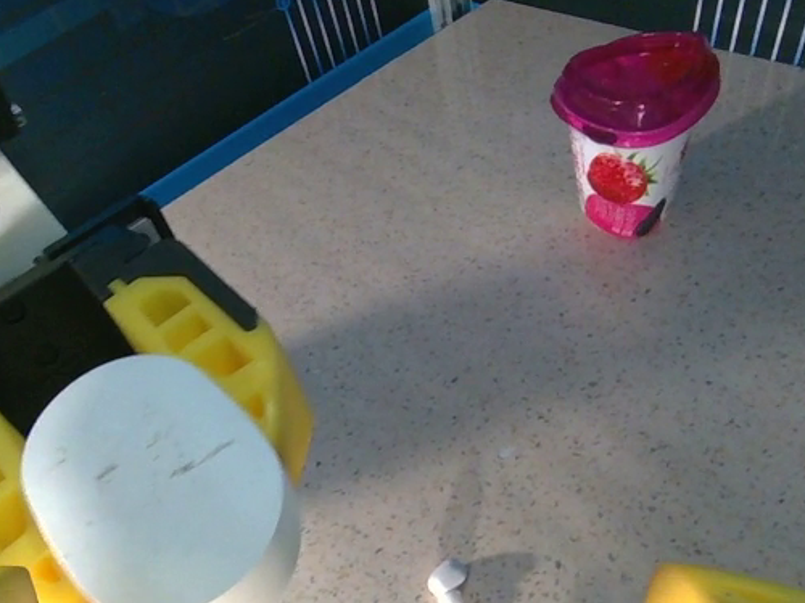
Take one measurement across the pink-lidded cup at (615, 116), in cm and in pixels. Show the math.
Real size: about 9.1 cm
Edges: (554, 90), (687, 148)
Size in the image = sqrt((687 - 554)^2 + (148 - 90)^2) = 145 px
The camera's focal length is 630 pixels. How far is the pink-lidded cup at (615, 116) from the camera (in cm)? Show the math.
Depth = focal length * real size / size in the image = 630 * 9.1 / 145 = 39.5 cm
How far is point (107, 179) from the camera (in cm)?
69.4
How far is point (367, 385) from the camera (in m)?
0.438
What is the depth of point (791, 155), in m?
0.455
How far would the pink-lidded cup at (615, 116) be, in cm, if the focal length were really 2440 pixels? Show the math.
Depth = focal length * real size / size in the image = 2440 * 9.1 / 145 = 153.1 cm
